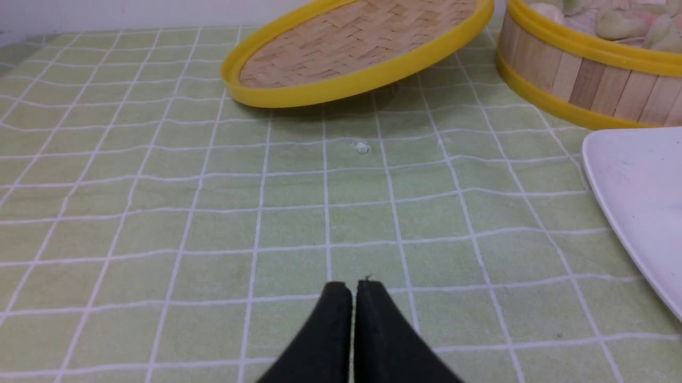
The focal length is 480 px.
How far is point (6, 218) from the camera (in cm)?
34.5
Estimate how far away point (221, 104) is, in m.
0.455
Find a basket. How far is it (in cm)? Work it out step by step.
Pixel: (602, 83)
Edge pixels: (574, 123), (602, 40)
Span in pixels = √((602 - 574)² + (123 - 40)²) = 88 px
Actual span ≈ 7.1 cm
Distance = focal length × actual span / span in pixels = 480 × 7.1 / 88 = 38.7 cm
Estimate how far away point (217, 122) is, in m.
0.432
